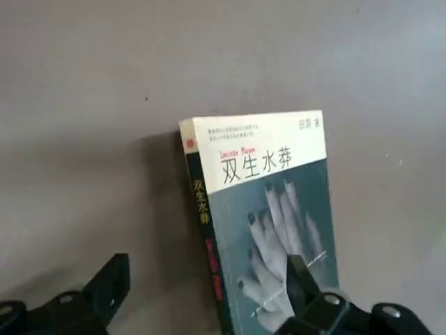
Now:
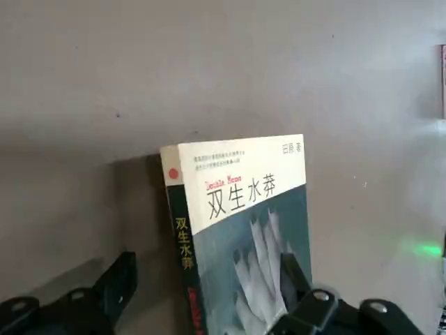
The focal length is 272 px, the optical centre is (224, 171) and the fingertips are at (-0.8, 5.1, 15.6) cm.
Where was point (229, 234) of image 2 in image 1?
[244, 198]
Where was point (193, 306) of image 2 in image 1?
[210, 254]
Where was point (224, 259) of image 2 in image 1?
[239, 219]
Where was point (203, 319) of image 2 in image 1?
[219, 265]
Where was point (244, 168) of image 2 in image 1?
[258, 141]
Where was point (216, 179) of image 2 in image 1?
[230, 149]
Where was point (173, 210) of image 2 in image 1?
[191, 175]
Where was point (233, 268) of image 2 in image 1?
[248, 228]
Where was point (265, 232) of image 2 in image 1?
[281, 200]
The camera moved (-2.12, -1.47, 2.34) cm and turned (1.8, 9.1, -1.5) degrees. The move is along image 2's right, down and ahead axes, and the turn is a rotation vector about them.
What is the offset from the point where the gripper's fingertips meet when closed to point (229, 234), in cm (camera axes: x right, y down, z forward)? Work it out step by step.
Match in image 1: (244, 198)
Lens distortion: small
Corrected for the turn = (244, 198) rotated by (-1.8, -9.1, 1.5) degrees = (200, 207)
Parallax in x = 200 − 229 = -29 px
Pixels from centre = 200 − 224 = -24 px
Depth = (focal length × move right − pixels from centre × move ahead) / parallax = (272 × (-2.12) − (-24) × 2.34) / (-29) = (-576.64 − (-56.16)) / (-29) = -520.48 / (-29) = 17.9 cm
Right of the camera = (x − centre x) × depth / focal length = (229 − 224) × 17.9 / 272 = 0.3 cm
Down from the camera = (y − centre y) × depth / focal length = (234 − 171) × 17.9 / 272 = 4.1 cm
Offset = (right, down, depth) − fingertips = (0.3, 4.1, 17.9) − (-0.8, 5.1, 15.6) = (1.1, -1.0, 2.3) cm
Between the fingers? no
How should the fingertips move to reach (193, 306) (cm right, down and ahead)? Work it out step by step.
Match in image 1: (210, 254)
Lens distortion: small
Corrected for the turn = (210, 254) rotated by (-1.8, -9.1, 1.5) degrees = (163, 264)
Parallax in y = 264 − 306 = -42 px
Pixels from centre = 264 − 171 = 93 px
Depth = (focal length × move down − pixels from centre × move ahead) / parallax = (272 × (-1.47) − 93 × 2.34) / (-42) = (-399.84 − 217.62) / (-42) = -617.46 / (-42) = 14.7 cm
Right of the camera = (x − centre x) × depth / focal length = (193 − 224) × 14.7 / 272 = -1.7 cm
Down from the camera = (y − centre y) × depth / focal length = (306 − 171) × 14.7 / 272 = 7.3 cm
Offset = (right, down, depth) − fingertips = (-1.7, 7.3, 14.7) − (-0.8, 5.1, 15.6) = (-0.9, 2.2, -0.9) cm
Between the fingers? no
